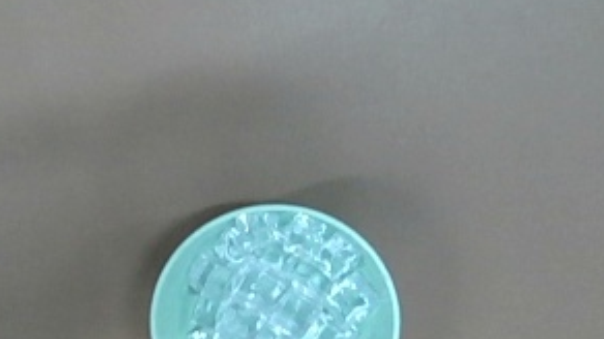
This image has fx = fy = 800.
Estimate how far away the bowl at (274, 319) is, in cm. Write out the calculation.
Actual size ≈ 13.5 cm
Opposite edges: (149, 322), (400, 322)
Apparent size = 400 − 149 = 251 px
Distance from the camera = focal length × actual size / apparent size = 800 × 13.5 / 251 = 43.0 cm
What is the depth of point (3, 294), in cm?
48.9
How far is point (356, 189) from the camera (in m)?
0.466
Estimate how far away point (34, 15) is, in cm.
45.1
